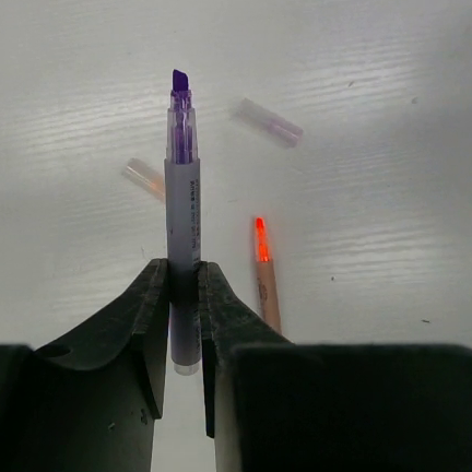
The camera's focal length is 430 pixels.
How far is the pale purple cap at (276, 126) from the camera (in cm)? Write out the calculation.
Real span ≈ 4.0 cm
Endpoints: (238, 105), (298, 139)
Span in the image = √((298 − 238)² + (139 − 105)²) = 69 px
Depth = focal length × real span ÷ span in the image = 430 × 4.0 ÷ 69 = 24.9 cm
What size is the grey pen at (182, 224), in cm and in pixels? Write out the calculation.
Real span ≈ 10.6 cm
Endpoints: (180, 72), (185, 374)
Span in the image = √((185 − 180)² + (374 − 72)²) = 302 px
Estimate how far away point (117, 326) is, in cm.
8.9
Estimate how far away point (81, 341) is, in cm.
8.0
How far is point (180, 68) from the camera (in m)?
0.245
